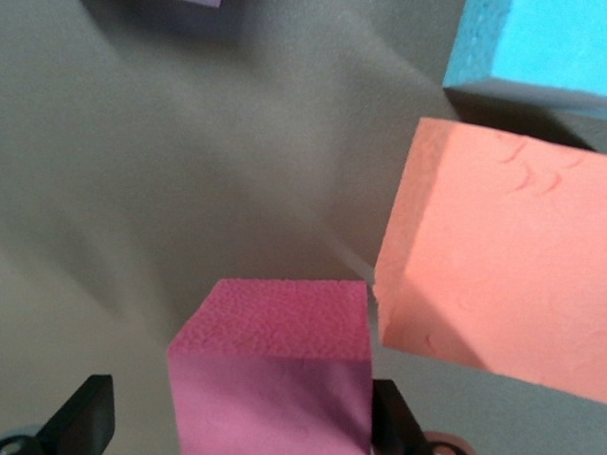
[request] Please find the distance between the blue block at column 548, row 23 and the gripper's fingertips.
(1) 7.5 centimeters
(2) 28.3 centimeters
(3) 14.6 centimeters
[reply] 3
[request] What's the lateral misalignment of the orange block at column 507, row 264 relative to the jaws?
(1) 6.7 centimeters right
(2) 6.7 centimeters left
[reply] 1
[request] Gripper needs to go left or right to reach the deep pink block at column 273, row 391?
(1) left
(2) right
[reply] 2
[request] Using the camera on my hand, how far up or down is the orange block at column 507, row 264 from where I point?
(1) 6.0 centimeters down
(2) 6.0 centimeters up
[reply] 2
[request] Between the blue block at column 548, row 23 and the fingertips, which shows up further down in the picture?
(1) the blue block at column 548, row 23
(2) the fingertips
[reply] 2
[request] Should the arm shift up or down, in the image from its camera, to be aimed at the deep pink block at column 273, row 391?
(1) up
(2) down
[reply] 1
